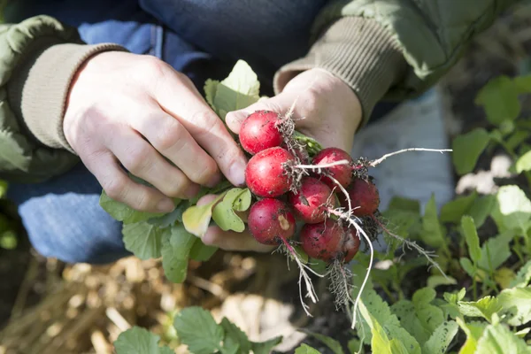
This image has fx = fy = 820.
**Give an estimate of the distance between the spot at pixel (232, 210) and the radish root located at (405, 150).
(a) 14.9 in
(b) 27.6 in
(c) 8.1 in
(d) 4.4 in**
(d)

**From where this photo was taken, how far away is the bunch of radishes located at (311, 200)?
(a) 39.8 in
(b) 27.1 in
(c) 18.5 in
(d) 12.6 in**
(c)

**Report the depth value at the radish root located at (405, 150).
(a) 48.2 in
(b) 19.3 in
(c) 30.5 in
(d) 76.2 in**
(b)

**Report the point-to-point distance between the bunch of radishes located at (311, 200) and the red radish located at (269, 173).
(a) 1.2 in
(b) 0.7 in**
(a)

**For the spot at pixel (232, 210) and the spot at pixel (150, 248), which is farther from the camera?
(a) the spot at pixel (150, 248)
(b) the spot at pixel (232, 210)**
(a)

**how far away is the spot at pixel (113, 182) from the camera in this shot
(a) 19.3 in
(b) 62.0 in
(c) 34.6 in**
(a)

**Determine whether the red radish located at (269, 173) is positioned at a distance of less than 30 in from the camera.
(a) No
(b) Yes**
(b)

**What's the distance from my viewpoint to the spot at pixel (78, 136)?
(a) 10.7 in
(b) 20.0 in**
(b)

